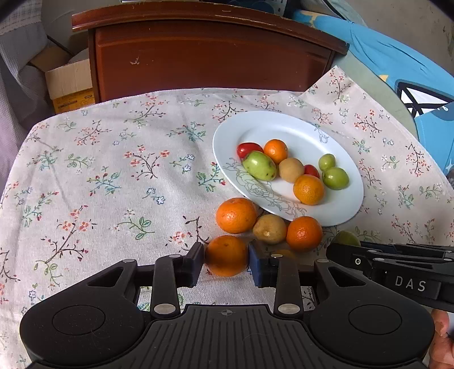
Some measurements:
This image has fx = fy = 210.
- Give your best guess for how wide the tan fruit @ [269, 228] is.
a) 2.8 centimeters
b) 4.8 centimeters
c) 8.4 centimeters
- a
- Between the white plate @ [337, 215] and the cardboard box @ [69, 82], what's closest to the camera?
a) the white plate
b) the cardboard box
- a
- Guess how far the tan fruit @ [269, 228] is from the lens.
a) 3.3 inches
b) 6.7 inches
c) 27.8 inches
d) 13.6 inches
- b
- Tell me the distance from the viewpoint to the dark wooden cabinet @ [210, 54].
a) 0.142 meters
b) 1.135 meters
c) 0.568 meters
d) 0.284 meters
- d
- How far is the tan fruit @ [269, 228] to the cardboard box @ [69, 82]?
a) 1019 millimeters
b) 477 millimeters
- b
